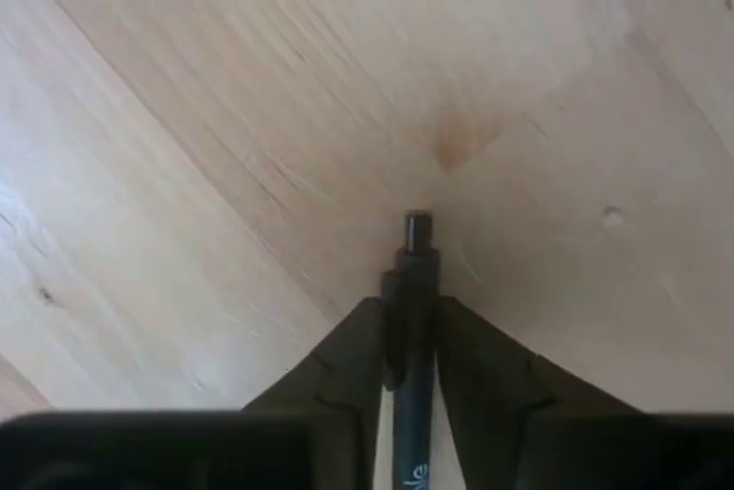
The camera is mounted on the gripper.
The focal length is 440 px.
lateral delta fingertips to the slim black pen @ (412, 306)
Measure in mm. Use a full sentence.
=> The side-to-side move that centers the gripper on the slim black pen @ (412, 306) is 2 mm left.
